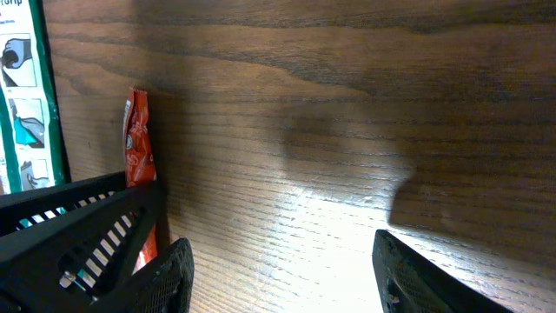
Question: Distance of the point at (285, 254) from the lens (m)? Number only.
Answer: 0.13

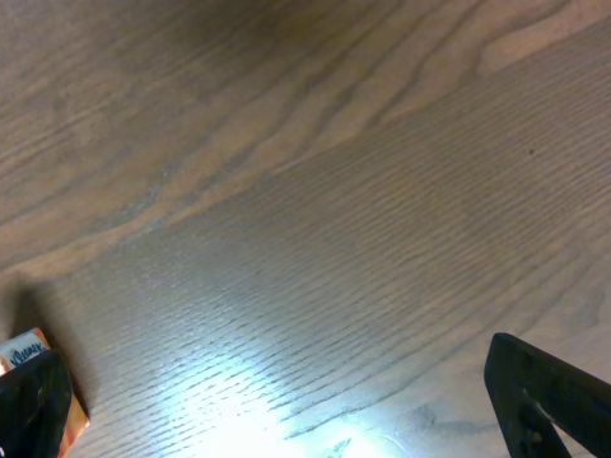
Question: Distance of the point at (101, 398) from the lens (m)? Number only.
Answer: 0.26

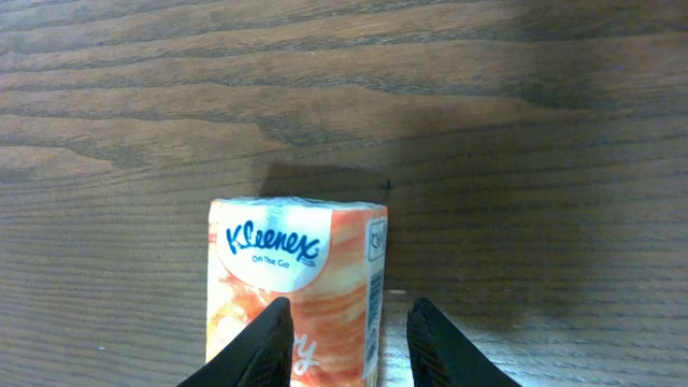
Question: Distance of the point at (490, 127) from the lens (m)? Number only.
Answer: 0.11

